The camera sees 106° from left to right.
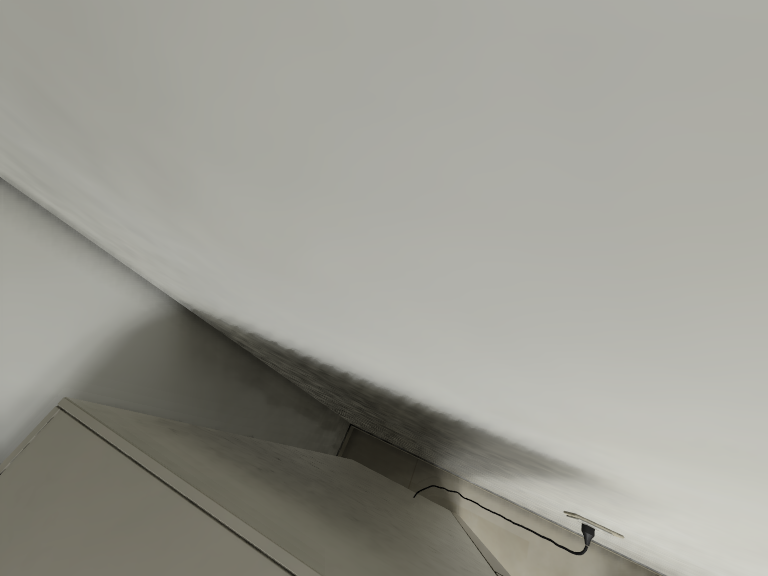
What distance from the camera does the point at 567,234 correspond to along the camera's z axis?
97 mm

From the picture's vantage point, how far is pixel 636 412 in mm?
179

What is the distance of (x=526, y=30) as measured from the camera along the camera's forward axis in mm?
61

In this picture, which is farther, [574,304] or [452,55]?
[574,304]

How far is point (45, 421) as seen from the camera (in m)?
0.369

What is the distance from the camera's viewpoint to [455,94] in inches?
3.01

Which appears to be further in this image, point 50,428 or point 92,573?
point 50,428

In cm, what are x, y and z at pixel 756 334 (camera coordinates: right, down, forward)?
(12.7, 1.6, 9.9)

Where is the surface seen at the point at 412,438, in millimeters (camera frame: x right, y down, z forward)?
(96, 510, 978)

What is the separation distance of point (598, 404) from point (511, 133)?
0.645ft

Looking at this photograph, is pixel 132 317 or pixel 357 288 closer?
pixel 357 288

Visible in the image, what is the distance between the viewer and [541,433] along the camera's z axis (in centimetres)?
30.1

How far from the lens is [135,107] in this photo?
5.33 inches

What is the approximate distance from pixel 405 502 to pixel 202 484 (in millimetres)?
974

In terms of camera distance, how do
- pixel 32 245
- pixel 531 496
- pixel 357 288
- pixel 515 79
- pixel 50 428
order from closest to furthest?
pixel 515 79, pixel 357 288, pixel 50 428, pixel 32 245, pixel 531 496

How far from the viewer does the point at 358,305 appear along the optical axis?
22.1 centimetres

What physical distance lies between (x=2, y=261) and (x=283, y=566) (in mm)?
502

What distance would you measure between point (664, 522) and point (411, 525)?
489 mm

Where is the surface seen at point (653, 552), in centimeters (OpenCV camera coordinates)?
(75.5, 74.1, 81.0)

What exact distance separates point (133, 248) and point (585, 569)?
241.7 cm

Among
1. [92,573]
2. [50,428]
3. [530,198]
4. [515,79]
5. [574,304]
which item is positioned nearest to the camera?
[515,79]

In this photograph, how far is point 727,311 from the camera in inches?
3.78

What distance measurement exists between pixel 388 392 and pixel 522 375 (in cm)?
29.8
